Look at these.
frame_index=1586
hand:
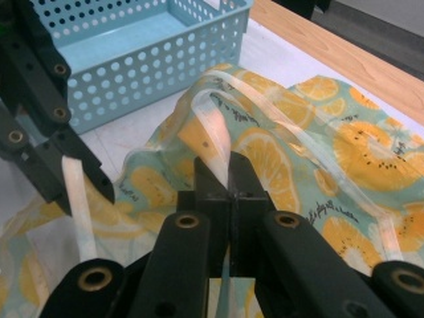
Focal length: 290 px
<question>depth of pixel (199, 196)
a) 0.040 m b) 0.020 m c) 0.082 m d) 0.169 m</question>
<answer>c</answer>
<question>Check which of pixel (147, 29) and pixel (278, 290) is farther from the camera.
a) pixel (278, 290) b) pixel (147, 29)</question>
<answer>b</answer>
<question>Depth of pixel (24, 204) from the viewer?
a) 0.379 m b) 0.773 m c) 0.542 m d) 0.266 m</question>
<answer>d</answer>
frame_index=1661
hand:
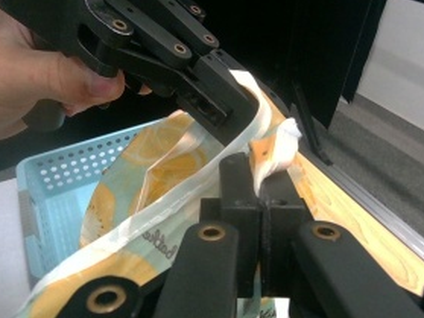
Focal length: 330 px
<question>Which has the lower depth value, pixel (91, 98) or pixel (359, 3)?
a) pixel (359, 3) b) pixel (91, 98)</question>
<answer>b</answer>
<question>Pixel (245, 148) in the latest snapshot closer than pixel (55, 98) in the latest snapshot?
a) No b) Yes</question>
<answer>b</answer>
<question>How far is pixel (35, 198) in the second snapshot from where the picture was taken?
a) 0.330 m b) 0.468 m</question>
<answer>b</answer>
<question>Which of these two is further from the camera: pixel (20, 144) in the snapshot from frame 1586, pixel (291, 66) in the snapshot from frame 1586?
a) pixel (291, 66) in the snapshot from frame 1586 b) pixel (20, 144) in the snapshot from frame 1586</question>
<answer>a</answer>
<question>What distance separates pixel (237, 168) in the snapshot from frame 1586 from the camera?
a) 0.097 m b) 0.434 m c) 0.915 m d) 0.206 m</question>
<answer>a</answer>
